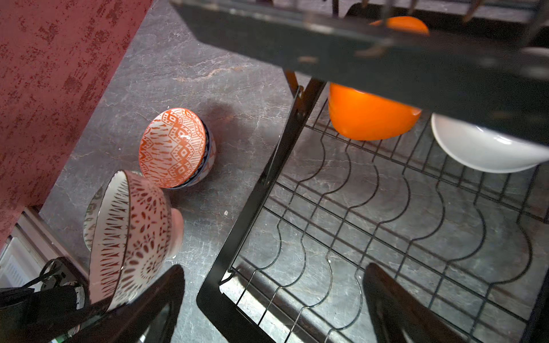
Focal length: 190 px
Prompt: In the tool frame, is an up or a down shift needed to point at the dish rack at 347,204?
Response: Move down.

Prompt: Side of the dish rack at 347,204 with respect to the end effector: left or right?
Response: It's right for the dish rack at 347,204.

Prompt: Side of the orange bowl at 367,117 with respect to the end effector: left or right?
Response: It's right for the orange bowl at 367,117.

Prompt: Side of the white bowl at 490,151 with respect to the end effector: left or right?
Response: It's right for the white bowl at 490,151.

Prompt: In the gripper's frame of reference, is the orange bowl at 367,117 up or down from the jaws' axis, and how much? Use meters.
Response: You'd move 0.04 m up.

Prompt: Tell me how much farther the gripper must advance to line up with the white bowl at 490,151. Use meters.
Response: About 0.12 m.

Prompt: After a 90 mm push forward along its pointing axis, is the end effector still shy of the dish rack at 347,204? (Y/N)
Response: Y

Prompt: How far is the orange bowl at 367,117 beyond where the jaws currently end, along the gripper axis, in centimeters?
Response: 15 cm more.

